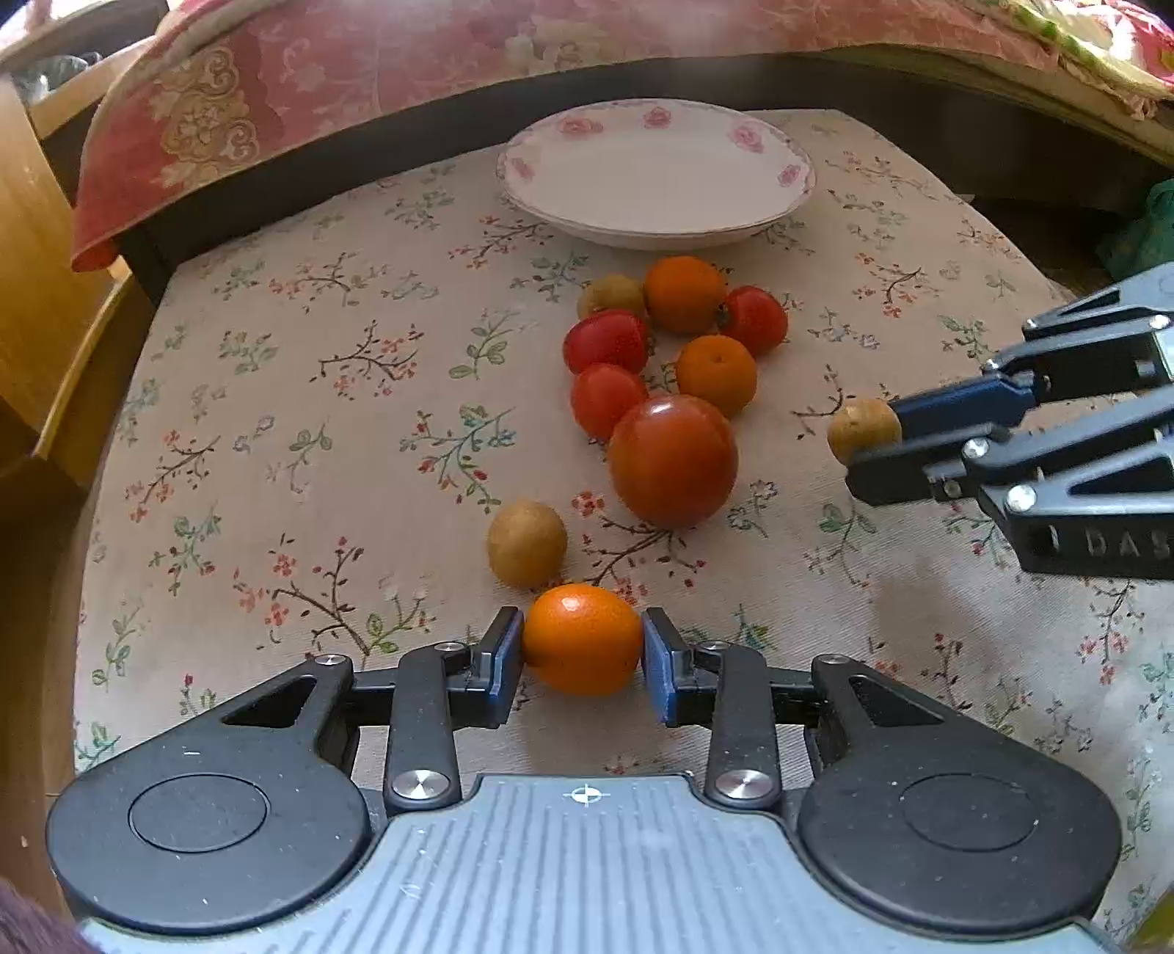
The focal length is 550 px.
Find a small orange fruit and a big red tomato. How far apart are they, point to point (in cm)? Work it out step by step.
Small orange fruit: at (583, 637), depth ≈ 13.3 cm
Big red tomato: at (673, 460), depth ≈ 16.3 cm
Offset across the image ≈ 5.3 cm
Depth offset = 16.3 - 13.3 = 3.0 cm
Distance = √(offset across the image² + depth offset²) = √(5.3² + 3.0²) = 6.1 cm
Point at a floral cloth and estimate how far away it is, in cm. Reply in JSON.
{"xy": [294, 412], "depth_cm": 22.5}
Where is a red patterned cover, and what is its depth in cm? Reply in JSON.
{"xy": [367, 87], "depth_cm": 27.9}
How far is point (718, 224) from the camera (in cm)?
26.3
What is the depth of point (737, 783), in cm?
5.8
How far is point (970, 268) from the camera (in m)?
0.25
